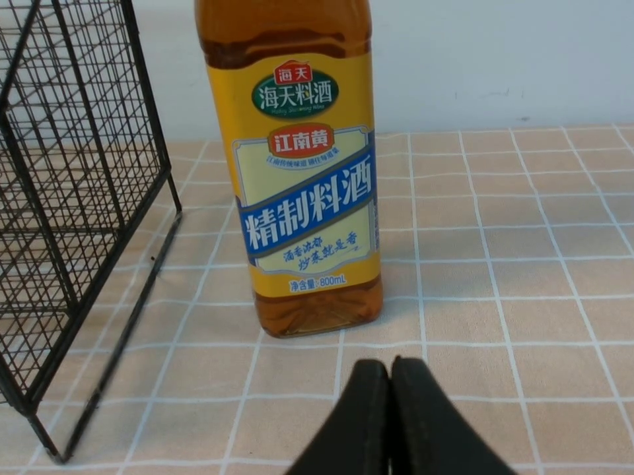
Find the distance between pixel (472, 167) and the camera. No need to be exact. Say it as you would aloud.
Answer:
forty-eight centimetres
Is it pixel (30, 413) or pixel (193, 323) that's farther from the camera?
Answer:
pixel (193, 323)
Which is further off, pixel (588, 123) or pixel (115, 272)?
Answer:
pixel (588, 123)
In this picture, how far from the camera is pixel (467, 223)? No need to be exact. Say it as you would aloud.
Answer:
forty-two centimetres
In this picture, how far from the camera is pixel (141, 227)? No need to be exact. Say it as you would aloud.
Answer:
forty-six centimetres
